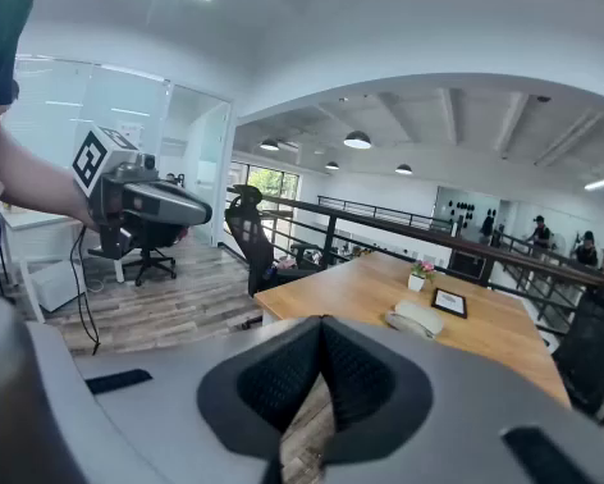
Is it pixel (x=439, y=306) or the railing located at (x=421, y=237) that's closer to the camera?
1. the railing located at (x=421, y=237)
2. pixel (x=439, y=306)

2

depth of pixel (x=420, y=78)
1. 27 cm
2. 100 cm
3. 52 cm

2

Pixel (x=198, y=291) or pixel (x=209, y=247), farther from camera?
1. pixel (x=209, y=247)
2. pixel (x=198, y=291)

1

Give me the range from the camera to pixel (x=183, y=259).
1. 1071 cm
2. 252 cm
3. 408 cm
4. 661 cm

2

